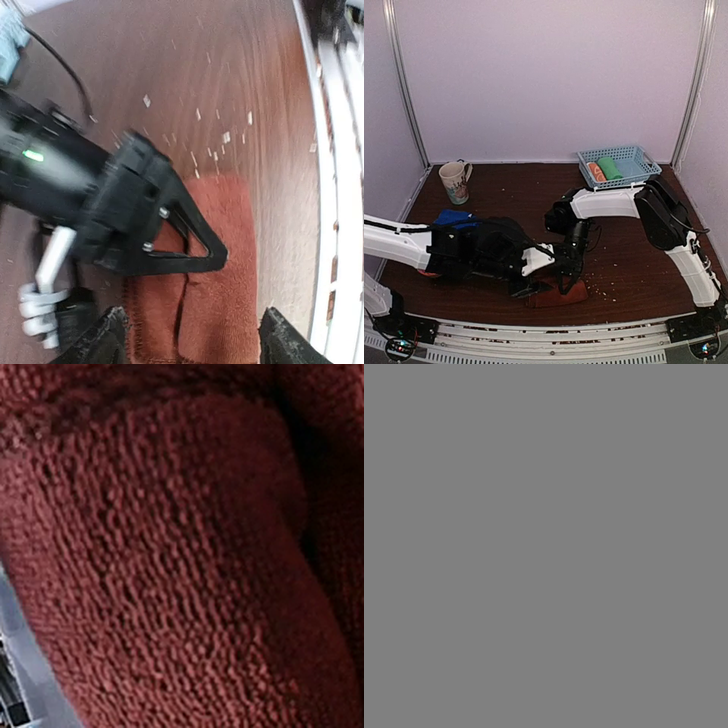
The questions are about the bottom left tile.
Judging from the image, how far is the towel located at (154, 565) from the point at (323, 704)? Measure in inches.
1.1 in
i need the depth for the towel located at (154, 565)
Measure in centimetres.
6.4 cm
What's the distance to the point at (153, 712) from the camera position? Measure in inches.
2.7 in
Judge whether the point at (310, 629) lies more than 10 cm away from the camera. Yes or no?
No
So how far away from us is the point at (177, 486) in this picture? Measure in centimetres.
6.3 cm
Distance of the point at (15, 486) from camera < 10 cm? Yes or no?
Yes
